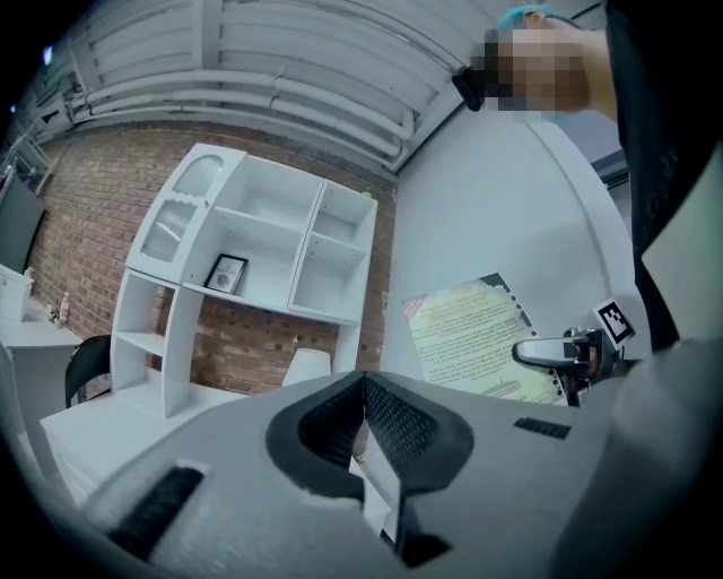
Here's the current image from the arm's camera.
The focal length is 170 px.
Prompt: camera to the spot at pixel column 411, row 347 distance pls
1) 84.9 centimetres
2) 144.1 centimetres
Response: 1

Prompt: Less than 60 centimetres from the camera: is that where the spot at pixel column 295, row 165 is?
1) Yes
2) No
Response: 2

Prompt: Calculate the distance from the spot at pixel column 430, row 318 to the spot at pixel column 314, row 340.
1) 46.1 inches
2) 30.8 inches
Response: 2

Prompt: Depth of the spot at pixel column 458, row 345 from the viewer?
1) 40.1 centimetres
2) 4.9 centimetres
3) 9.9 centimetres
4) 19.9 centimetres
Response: 4

